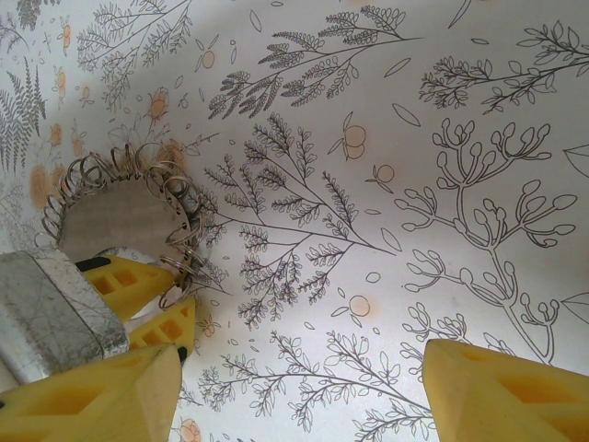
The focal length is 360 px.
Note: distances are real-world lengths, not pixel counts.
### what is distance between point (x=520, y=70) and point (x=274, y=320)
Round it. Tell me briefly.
~14 cm

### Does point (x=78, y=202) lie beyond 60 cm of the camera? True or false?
false

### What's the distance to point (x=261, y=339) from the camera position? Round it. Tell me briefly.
About 18 cm.

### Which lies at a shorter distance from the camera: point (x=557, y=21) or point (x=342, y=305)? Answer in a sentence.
Pretty sure it's point (x=557, y=21).

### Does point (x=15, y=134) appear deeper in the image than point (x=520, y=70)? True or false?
true

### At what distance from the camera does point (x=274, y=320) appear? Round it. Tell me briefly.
Approximately 17 cm.

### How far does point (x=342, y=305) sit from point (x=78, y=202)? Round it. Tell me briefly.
approx 23 cm

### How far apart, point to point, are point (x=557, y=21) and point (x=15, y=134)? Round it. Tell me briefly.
Looks like 43 cm.

